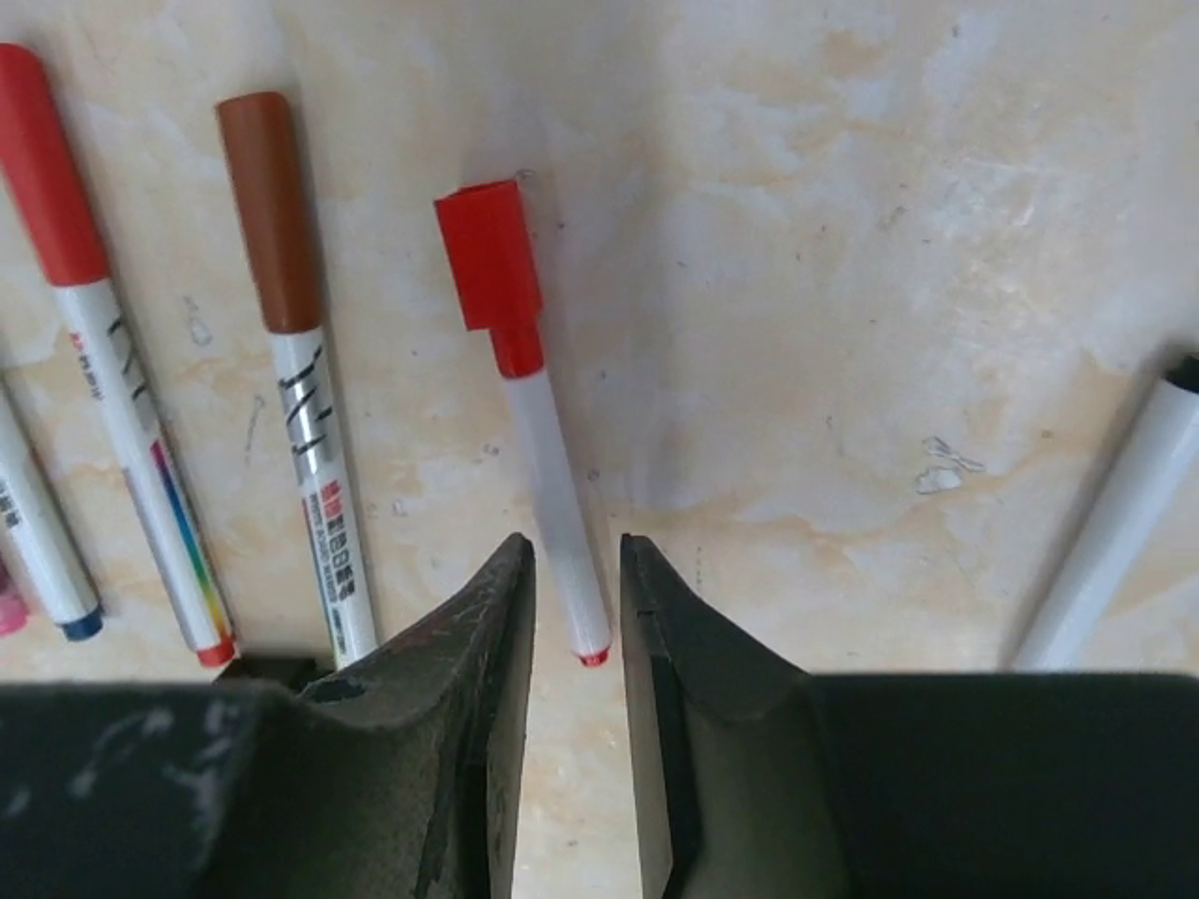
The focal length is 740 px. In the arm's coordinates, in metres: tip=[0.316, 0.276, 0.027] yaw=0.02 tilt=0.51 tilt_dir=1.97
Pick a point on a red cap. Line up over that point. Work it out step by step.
Red cap: at (480, 220)
Where the gripper would land: (588, 538)
Gap right in the picture ≈ -0.017 m
Gap up in the picture ≈ 0.065 m
Picture right, in the arm's axes = (cos(yaw), sin(yaw)) = (cos(0.02), sin(0.02)) = (1.000, 0.020)
Picture up, in the arm's axes = (-sin(yaw), cos(yaw)) = (-0.020, 1.000)
Move = gap right × picture right + gap up × picture up = -0.017 × (1.000, 0.020) + 0.065 × (-0.020, 1.000) = (-0.018, 0.065) m
Goal = tip + move = (0.316, 0.276) + (-0.018, 0.065) = (0.298, 0.341) m
Distance to move = √((-0.018)² + 0.065²) = 0.067 m
Lined up before moving (within 0.02 m)? 0.067 ≥ 0.02, so no
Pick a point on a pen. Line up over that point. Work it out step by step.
Pen: at (47, 191)
Where the gripper would land: (588, 538)
Gap right in the picture ≈ -0.103 m
Gap up in the picture ≈ 0.068 m
Picture right, in the arm's axes = (cos(yaw), sin(yaw)) = (cos(0.02), sin(0.02)) = (1.000, 0.020)
Picture up, in the arm's axes = (-sin(yaw), cos(yaw)) = (-0.020, 1.000)
Move = gap right × picture right + gap up × picture up = -0.103 × (1.000, 0.020) + 0.068 × (-0.020, 1.000) = (-0.104, 0.066) m
Goal = tip + move = (0.316, 0.276) + (-0.104, 0.066) = (0.212, 0.342) m
Distance to move = √((-0.104)² + 0.066²) = 0.123 m
Lined up before moving (within 0.02 m)? 0.123 ≥ 0.02, so no
